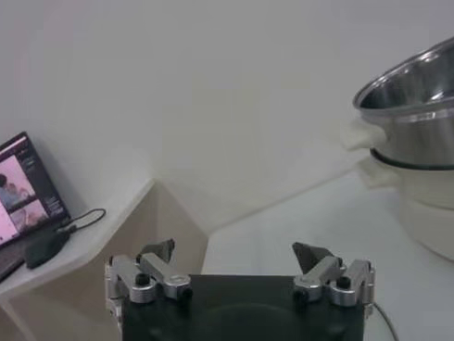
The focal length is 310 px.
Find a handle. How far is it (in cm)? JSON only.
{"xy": [362, 135], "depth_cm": 37.1}
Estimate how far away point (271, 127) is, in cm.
71.8
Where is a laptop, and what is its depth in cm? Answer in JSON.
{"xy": [0, 199], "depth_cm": 81.4}
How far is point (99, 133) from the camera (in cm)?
76.9
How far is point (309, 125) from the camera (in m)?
0.707
